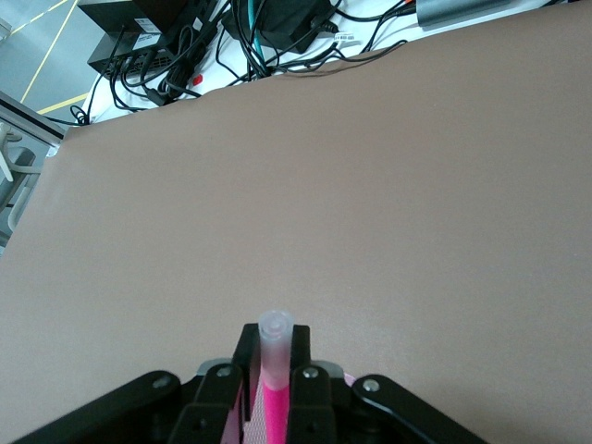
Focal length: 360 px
far object the spot at pixel (180, 185) vs the spot at pixel (175, 30)	The spot at pixel (175, 30).
pink marker in frame	Yes.
camera depth of the spot at pixel (85, 429)	9.0 cm.
